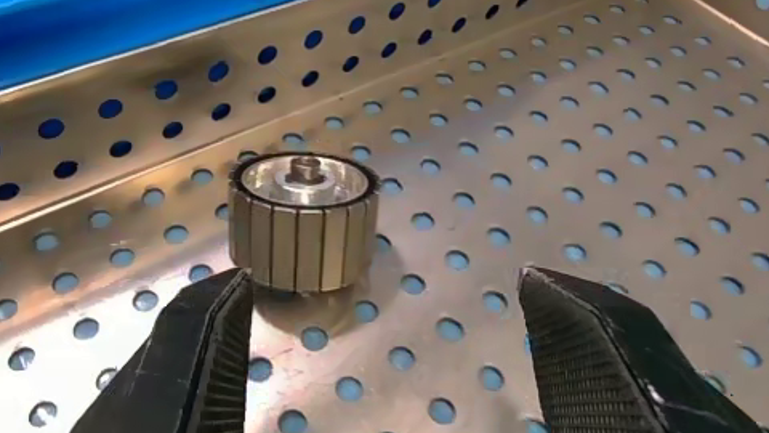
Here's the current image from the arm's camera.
Q: In the real world, how wide is the metal roller at pixel (300, 207)? Reply in plain English.
A: The estimated width of the metal roller at pixel (300, 207) is 3cm.
Q: depth of the metal roller at pixel (300, 207)
Reply in plain English.
A: The distance between the lens and the metal roller at pixel (300, 207) is 13cm.
